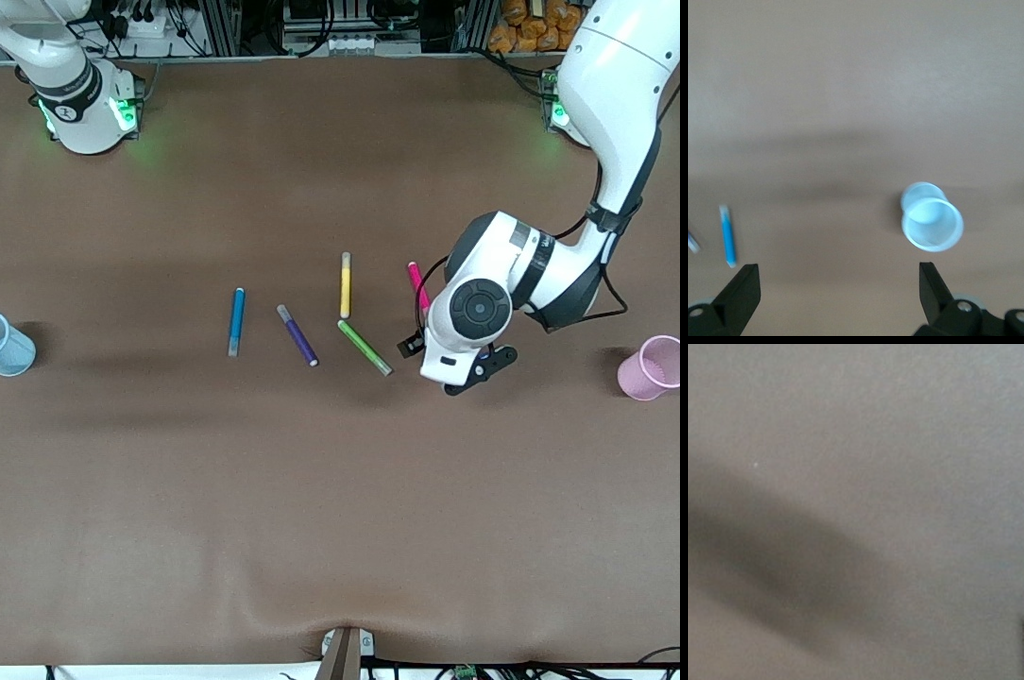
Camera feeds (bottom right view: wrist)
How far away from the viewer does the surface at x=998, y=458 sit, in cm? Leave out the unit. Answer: 17.1
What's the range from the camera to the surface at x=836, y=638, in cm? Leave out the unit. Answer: 19.2
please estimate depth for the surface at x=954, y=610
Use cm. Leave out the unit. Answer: 18.8
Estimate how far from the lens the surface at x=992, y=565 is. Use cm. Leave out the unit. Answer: 18.3
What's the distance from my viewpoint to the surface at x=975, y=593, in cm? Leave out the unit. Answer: 18.6
